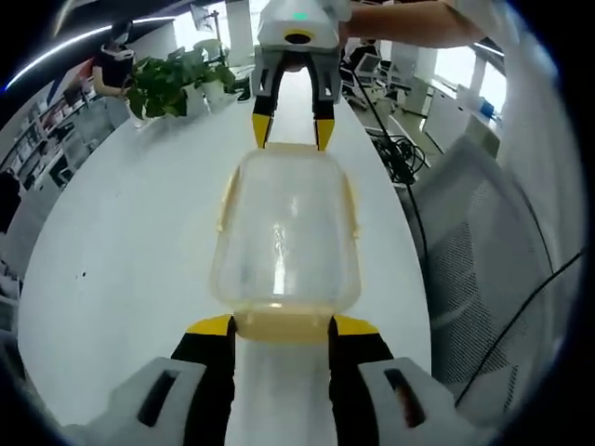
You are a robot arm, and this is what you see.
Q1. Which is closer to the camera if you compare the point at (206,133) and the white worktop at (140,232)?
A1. white worktop at (140,232)

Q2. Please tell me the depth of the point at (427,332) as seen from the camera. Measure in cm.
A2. 17.8

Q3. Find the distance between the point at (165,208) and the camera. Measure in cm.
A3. 30.8

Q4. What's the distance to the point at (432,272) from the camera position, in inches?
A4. 9.0

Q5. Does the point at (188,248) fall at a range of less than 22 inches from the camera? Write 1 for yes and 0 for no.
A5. 1

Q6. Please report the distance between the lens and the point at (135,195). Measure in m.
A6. 0.337

